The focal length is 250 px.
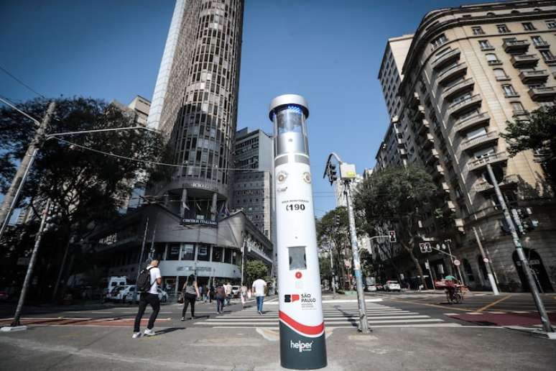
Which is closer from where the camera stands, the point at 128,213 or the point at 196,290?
the point at 196,290

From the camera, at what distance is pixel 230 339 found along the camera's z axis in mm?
6047

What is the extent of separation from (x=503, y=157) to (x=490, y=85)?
10.2 metres

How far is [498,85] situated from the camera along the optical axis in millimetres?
31312

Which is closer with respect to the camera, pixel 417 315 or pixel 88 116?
pixel 417 315

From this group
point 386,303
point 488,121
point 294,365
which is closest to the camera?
point 294,365

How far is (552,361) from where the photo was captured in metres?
3.97

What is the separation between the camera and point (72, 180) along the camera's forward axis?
2669 cm

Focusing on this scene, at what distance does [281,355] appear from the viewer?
3.79m

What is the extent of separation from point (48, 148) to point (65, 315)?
1869 cm

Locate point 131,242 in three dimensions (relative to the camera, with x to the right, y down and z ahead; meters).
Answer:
(-25.26, 9.82, 43.22)

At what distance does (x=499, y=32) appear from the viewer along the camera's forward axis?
35312 mm

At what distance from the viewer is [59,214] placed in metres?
37.1

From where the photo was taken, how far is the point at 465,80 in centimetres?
3206

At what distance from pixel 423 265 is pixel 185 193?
4329 cm

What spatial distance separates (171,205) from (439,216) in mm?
42225

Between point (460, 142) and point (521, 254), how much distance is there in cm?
3010

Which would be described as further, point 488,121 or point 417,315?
point 488,121

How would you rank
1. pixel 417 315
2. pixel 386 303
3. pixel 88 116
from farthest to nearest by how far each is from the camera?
pixel 88 116
pixel 386 303
pixel 417 315

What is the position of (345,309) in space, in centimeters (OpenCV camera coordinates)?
(382, 705, 1429)

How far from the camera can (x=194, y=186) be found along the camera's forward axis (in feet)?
137

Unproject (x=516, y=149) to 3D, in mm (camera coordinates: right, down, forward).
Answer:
(22930, -3414, 24125)

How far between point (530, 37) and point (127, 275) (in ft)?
232
